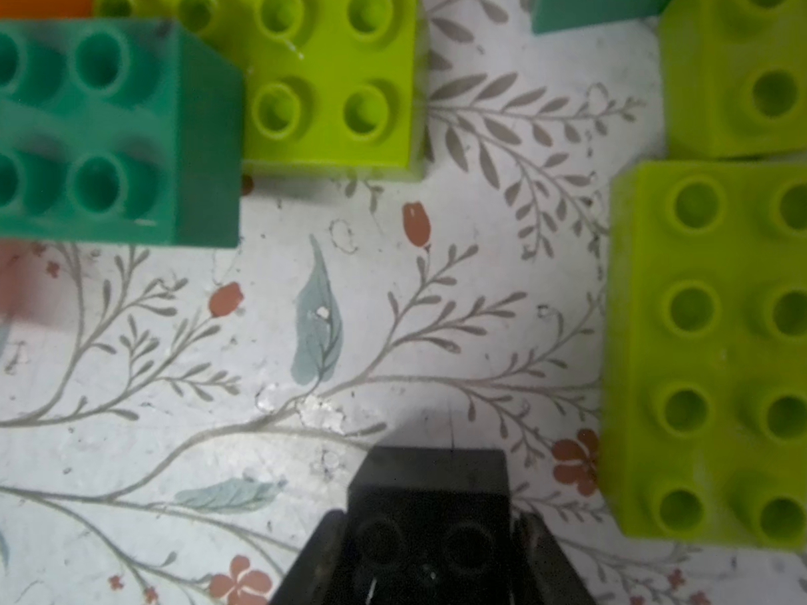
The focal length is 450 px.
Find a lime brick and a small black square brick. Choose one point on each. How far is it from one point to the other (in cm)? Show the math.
Lime brick: pixel (714, 352), depth ~ 7.7 cm
Small black square brick: pixel (430, 559), depth ~ 8.3 cm
Offset in the image plane ~ 6.1 cm
Depth offset = 8.3 - 7.7 = 0.6 cm
Distance = sqrt(offset in the image plane**2 + depth offset**2) = sqrt(6.1**2 + 0.6**2) = 6.1 cm
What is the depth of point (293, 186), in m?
0.105
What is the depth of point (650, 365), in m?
0.078
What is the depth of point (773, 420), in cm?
7.7
